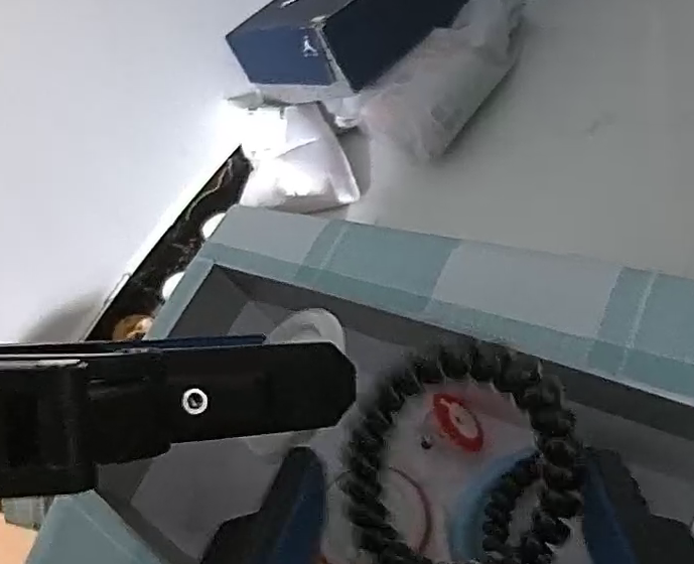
Question: How far is pixel column 464, row 112 from pixel column 418, row 324? (in metres)
Answer: roughly 0.817 m

Question: Please report the distance between the lens and pixel column 148, row 74. (in metres)
Answer: roughly 0.950 m

Question: How far does the camera sit from pixel column 105, row 44? (in metres)
Answer: roughly 0.881 m

Question: camera to pixel column 464, row 112 distance pls
(in metres)
Answer: roughly 0.927 m

Question: farther from camera: pixel column 667, row 334 or pixel column 586, row 18?
Answer: pixel column 586, row 18

Question: What's the distance from my viewpoint to pixel column 418, row 324? (in metres)
Answer: roughly 0.175 m

Question: What is the distance between pixel column 105, row 44 and pixel column 148, row 74, measured point to point? (in metres)
Answer: roughly 0.095 m

Question: Quick one: depth of pixel column 288, row 499? (in metres)
Answer: roughly 0.099 m

